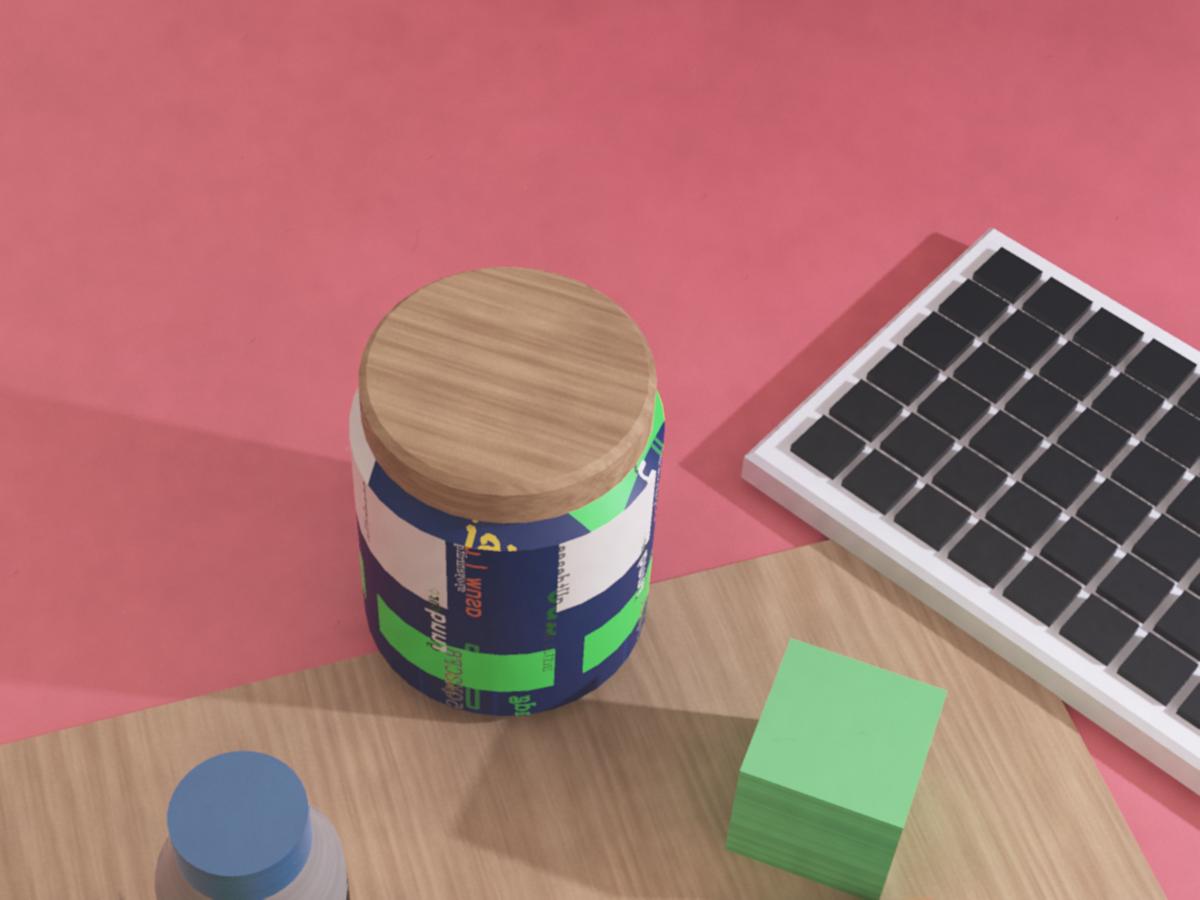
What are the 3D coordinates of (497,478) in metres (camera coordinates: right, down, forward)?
(-0.024, 0.007, 0.481)

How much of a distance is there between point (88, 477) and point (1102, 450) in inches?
11.86

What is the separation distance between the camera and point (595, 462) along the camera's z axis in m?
0.486

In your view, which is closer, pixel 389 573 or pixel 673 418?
pixel 389 573

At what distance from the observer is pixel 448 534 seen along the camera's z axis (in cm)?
49.4

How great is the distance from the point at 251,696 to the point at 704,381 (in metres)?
0.175

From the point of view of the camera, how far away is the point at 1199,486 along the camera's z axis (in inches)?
23.69

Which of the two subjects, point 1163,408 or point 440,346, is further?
point 1163,408

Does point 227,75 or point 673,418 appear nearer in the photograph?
point 673,418

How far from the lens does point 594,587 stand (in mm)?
518

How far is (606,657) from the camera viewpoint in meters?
0.552

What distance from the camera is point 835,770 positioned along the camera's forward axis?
1.663ft

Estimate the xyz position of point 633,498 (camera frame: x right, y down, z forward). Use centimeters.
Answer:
(0.8, 1.2, 50.4)

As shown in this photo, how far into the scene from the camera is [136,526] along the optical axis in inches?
23.54

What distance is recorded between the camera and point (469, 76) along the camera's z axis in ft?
2.373

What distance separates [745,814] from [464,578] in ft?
0.310

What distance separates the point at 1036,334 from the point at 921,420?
5.3cm

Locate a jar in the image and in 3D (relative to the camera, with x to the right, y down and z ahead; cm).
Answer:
[506,488], at (-2.2, 0.9, 48.1)
